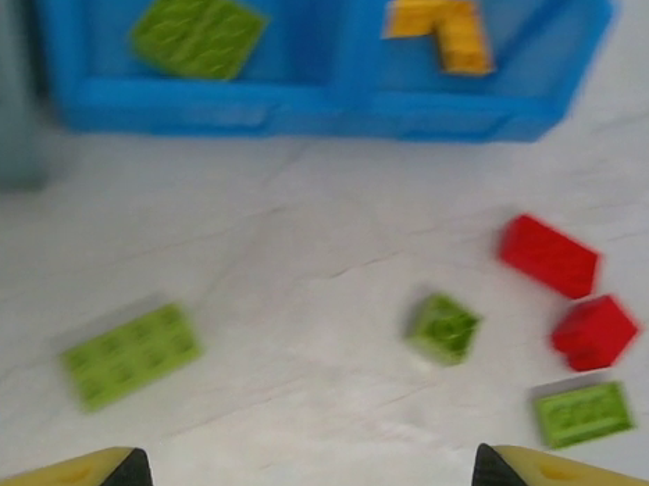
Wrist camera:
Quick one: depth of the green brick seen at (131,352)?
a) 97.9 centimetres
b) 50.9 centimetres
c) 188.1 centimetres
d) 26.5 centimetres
d
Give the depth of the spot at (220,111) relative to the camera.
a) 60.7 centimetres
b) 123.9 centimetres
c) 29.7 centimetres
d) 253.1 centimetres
c
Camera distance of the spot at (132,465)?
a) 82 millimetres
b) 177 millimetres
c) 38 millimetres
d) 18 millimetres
a
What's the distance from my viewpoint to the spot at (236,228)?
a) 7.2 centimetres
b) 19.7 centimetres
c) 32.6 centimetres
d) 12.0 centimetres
c
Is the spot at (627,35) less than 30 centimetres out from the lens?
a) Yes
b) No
b
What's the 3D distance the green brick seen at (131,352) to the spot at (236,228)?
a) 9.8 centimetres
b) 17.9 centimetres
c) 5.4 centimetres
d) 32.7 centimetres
a
